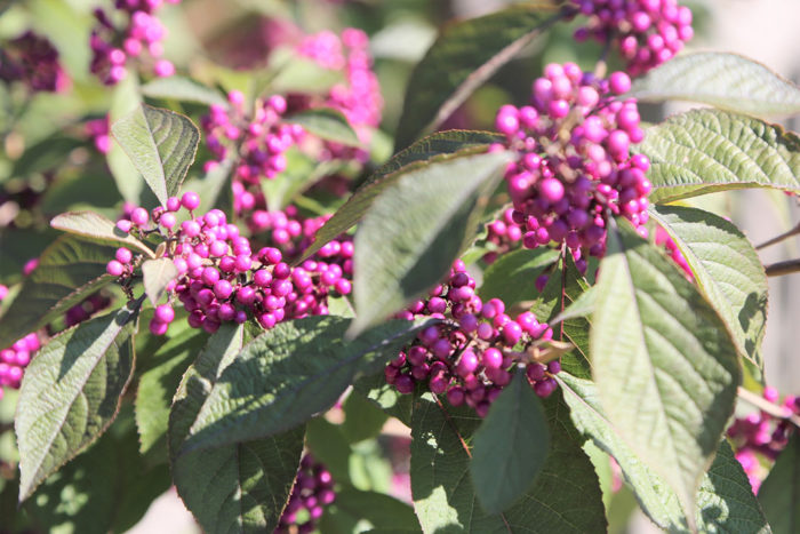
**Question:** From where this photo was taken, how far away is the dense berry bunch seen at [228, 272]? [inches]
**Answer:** 7.3

